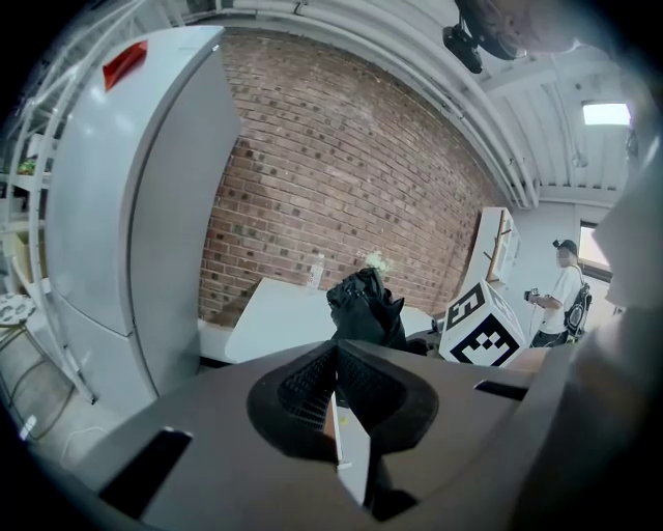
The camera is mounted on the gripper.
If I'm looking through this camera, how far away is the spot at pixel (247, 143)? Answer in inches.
Roughly 25.7 in.

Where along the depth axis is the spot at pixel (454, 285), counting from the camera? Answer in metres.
I'd estimate 1.371 m.

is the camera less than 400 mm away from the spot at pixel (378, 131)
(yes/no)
No

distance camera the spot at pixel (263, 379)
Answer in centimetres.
I'd say 5.8 cm.

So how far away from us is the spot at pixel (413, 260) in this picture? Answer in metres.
Depth: 1.125 m.

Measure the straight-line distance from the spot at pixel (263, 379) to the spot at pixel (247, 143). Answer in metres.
roughly 1.012 m

